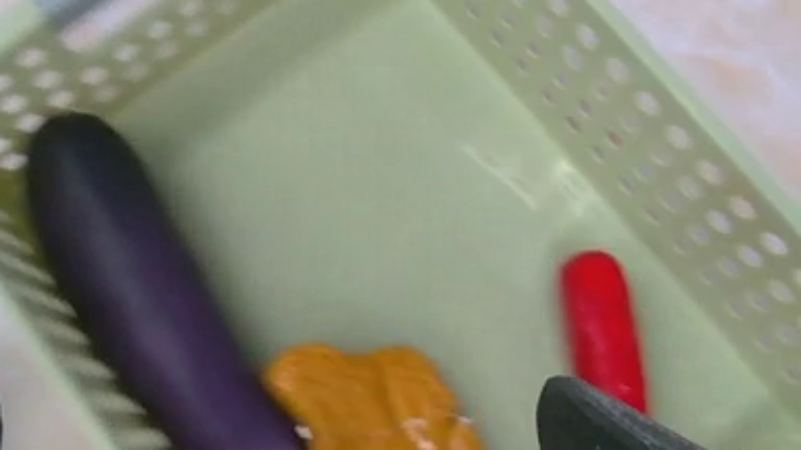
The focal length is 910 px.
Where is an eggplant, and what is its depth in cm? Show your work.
Pixel: (124, 265)
Endpoints: (129, 394), (232, 334)
Span in the image = √((232 - 129)² + (394 - 334)²) = 119 px
Actual span ≈ 4.1 cm
Distance from the camera = focal length × actual span / span in the image = 910 × 4.1 / 119 = 31.4 cm
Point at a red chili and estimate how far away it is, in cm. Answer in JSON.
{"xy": [595, 288], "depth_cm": 32.0}
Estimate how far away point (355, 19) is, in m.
0.373
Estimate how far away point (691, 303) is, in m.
0.345
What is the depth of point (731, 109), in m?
0.364
